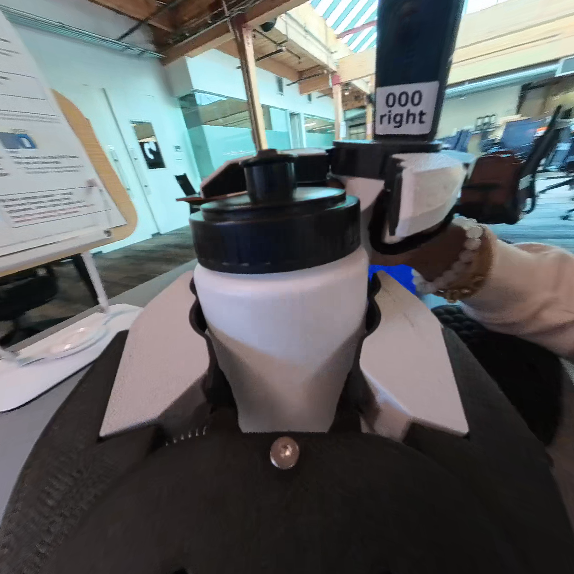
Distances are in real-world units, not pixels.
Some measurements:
1. Compute the norm of the vector from point (134, 573) to point (397, 107).
0.24 meters
2. Work out how far point (18, 119) is from the camera's viewpoint.
0.33 meters
3. Work out how far point (126, 171) is from the camera's viewpoint.
4.23 meters
4. Please report the distance between the lens and point (397, 107).
0.17 meters
5. What is the distance between the camera and point (70, 73)?
3.46 meters
6. Check the photo: how much farther is point (157, 6) than point (134, 573)?
3.76 meters
7. How far away from the viewer does point (77, 69) sit?
3.52 meters
